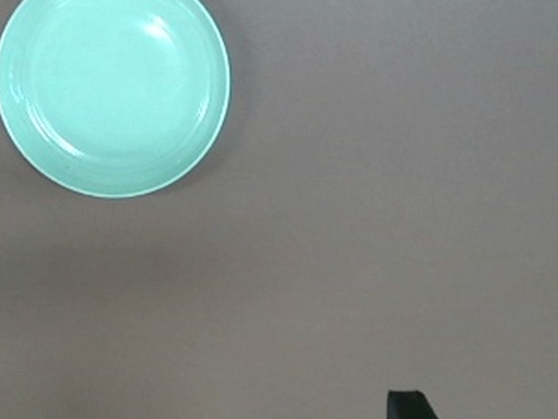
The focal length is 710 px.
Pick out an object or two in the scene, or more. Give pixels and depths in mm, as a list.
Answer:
- mint plate [112,78]: 600 mm

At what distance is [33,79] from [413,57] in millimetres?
329

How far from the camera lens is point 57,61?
0.592m

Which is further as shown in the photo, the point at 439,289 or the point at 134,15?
the point at 439,289

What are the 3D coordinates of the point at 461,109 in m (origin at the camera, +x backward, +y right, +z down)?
(-0.630, 0.159, -0.089)

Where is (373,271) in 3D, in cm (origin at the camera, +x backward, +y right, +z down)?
(-65.9, 8.4, 5.4)

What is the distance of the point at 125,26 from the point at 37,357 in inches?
12.40

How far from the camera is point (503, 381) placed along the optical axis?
693 mm

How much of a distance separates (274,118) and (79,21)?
0.616 feet

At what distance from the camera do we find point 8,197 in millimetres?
621

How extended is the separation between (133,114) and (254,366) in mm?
258

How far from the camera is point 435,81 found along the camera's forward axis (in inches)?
24.52

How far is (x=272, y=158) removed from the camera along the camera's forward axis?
0.629m

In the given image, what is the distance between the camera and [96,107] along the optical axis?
1.982 feet

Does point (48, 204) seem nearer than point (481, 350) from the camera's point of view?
Yes

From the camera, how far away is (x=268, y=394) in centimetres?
68.1

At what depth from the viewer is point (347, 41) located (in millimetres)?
609

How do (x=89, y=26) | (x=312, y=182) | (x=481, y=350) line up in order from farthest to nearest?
1. (x=481, y=350)
2. (x=312, y=182)
3. (x=89, y=26)
